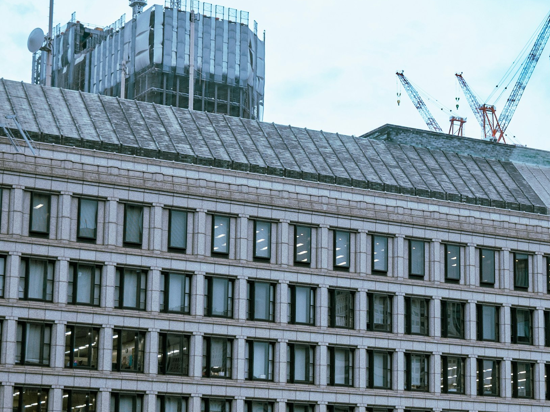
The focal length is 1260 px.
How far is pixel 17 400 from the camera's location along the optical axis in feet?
262

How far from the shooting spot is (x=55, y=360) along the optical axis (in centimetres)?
8101

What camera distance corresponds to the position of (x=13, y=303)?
80.6m

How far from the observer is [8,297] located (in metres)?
80.8

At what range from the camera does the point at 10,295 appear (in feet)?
265

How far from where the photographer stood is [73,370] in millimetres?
81468

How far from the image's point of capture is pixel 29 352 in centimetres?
8086

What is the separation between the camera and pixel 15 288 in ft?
266
